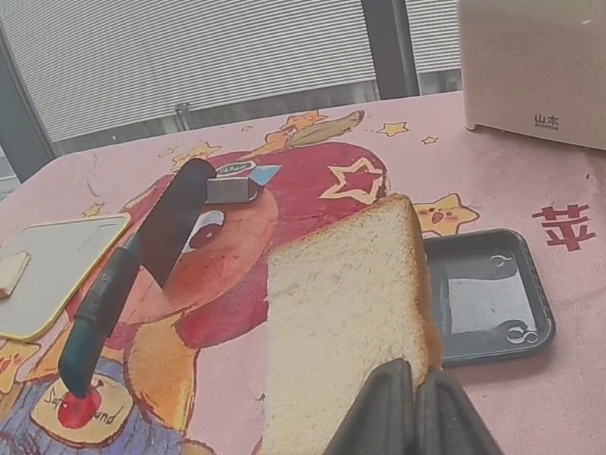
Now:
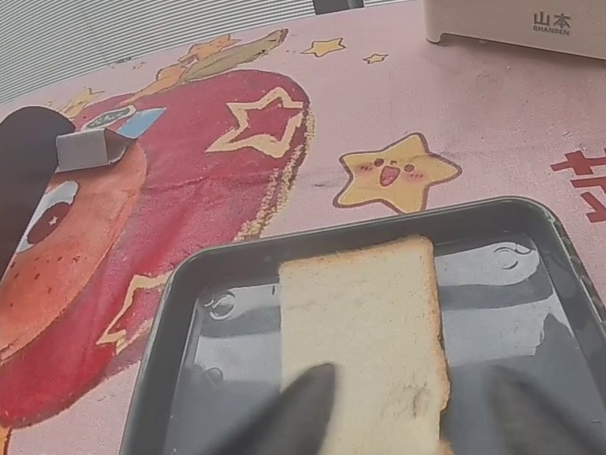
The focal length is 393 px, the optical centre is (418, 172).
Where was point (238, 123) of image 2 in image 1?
[338, 181]
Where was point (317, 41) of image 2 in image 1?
[387, 123]
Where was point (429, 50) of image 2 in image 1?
[466, 136]
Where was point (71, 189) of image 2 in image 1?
[218, 215]
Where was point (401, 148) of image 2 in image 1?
[445, 202]
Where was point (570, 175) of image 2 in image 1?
[542, 220]
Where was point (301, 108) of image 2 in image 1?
[381, 173]
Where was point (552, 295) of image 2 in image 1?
[517, 278]
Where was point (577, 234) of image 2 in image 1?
[537, 251]
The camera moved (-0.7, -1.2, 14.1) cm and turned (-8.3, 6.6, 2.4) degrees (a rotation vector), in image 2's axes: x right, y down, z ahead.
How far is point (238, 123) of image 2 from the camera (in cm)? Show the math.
Same point in image 1: (338, 181)
Lens distortion: too large to triangulate
Depth by eye ≈ 25.4 cm
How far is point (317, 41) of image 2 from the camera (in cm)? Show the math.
Same point in image 1: (387, 123)
Lens distortion: too large to triangulate
Depth by eye ≈ 35.8 cm
